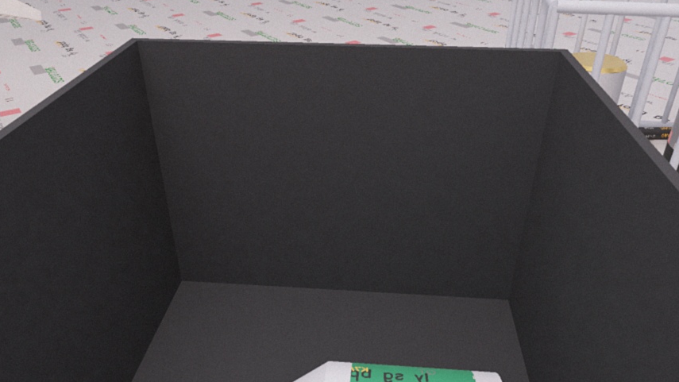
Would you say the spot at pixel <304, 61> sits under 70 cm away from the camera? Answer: Yes.
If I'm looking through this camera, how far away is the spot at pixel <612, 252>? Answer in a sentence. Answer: It's 27.2 cm away.
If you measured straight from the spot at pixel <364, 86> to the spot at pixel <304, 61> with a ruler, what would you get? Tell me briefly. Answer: roughly 4.5 cm
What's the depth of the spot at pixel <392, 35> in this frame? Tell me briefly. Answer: Around 119.0 cm.
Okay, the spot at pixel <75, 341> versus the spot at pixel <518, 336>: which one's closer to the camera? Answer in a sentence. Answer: I'd say the spot at pixel <75, 341>.
